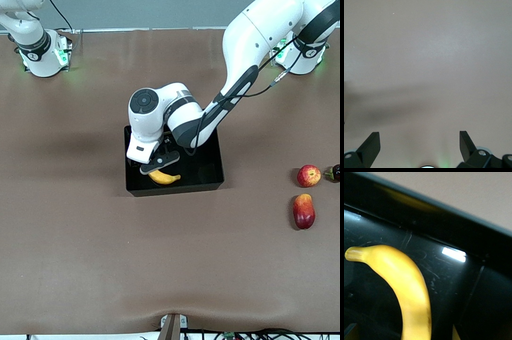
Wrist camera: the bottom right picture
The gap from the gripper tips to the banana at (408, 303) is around 1 inch.
